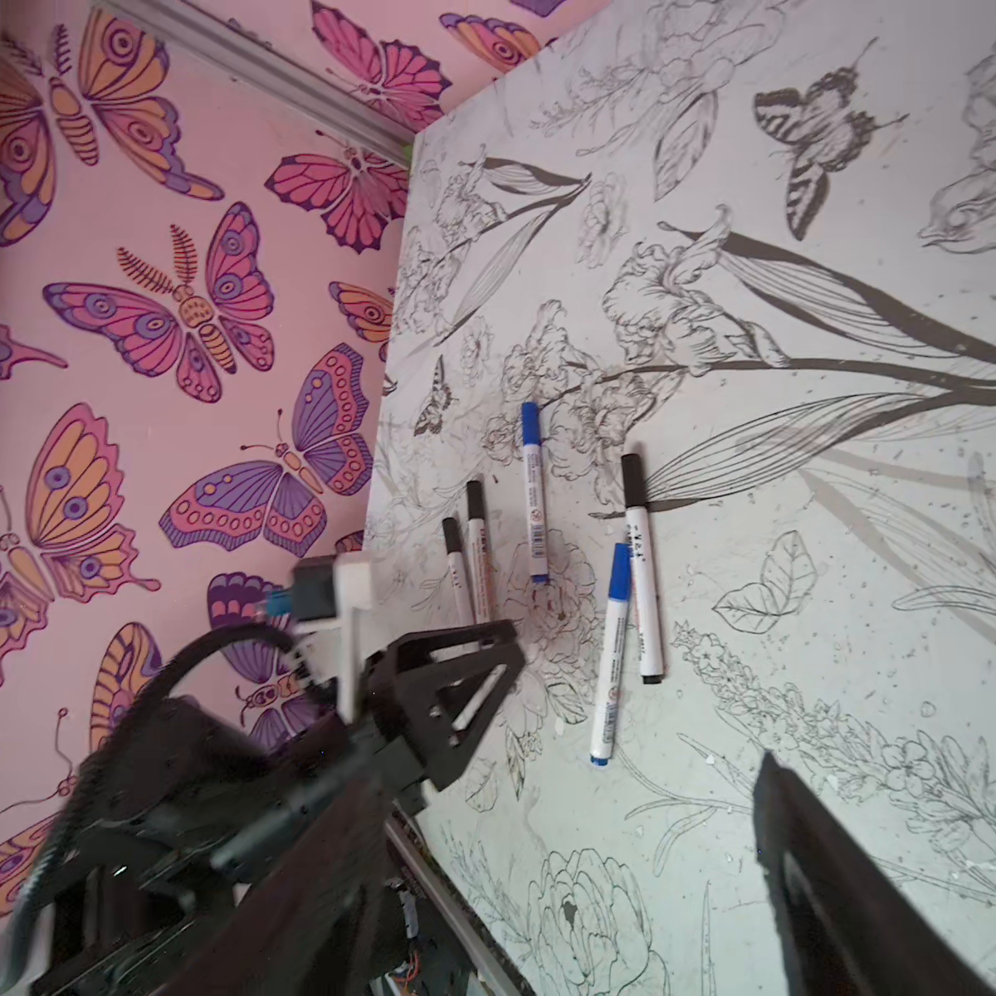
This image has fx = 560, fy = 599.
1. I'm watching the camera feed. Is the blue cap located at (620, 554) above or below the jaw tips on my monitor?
above
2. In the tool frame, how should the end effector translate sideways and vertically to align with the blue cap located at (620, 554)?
right by 38 millimeters; down by 121 millimeters
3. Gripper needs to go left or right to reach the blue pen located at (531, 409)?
left
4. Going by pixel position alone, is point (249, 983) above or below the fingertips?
below
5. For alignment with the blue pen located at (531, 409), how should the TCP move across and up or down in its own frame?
left by 26 millimeters; down by 68 millimeters
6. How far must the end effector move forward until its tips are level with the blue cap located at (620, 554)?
254 millimeters
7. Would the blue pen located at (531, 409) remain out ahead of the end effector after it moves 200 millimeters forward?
yep
